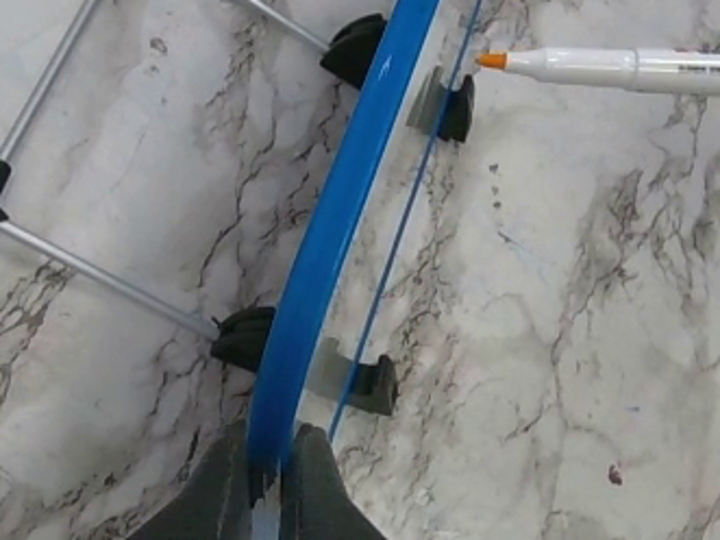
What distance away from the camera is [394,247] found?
14.73 inches

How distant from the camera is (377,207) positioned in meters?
0.38

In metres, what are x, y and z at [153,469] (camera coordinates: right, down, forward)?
(-0.073, 0.070, 0.291)

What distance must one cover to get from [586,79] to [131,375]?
0.18 m

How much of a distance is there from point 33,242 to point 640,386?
287 millimetres

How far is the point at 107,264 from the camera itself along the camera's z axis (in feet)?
1.01

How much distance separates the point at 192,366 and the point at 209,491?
20.6cm

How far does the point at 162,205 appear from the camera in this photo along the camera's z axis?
1.073 feet

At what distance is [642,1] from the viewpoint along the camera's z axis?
52.1cm

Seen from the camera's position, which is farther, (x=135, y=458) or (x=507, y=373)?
(x=507, y=373)

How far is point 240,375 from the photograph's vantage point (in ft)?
1.04

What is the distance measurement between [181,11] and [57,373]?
16.3 cm

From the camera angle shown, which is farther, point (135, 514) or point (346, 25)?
point (346, 25)

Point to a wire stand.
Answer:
(135, 133)

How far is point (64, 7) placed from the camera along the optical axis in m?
0.34

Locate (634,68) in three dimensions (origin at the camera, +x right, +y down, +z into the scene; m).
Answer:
(0.061, -0.045, 0.198)

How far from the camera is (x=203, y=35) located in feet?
1.19

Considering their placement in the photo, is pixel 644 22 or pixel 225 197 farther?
pixel 644 22
